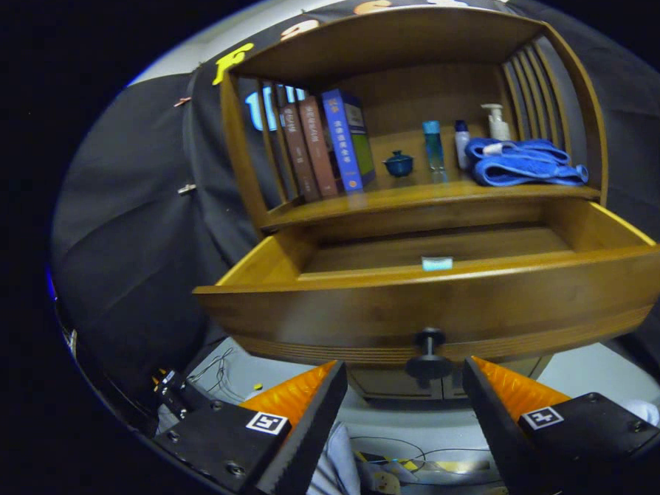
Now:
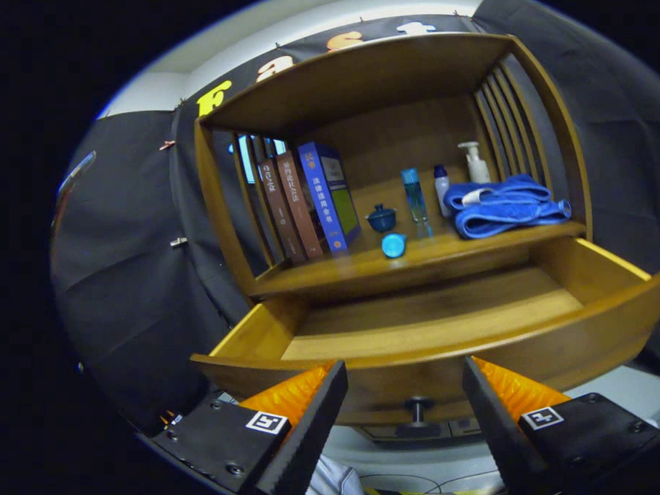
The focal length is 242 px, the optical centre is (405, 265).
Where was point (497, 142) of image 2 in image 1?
[522, 110]
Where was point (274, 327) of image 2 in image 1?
[282, 262]
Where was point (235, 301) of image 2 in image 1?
[241, 247]
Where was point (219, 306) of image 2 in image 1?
[223, 252]
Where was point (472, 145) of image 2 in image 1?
[496, 107]
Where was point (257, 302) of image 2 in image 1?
[268, 235]
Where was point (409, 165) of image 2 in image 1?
[431, 118]
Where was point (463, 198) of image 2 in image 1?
[485, 149]
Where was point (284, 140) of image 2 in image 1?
[307, 90]
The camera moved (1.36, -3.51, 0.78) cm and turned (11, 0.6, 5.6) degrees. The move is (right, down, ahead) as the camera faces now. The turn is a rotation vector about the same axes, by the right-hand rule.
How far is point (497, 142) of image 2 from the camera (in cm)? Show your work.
Match in image 1: (522, 110)
Lens distortion: too large to triangulate
Estimated depth ≈ 48.3 cm
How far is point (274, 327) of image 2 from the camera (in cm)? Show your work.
Match in image 1: (282, 262)
Lens distortion: too large to triangulate
Estimated depth ≈ 35.4 cm
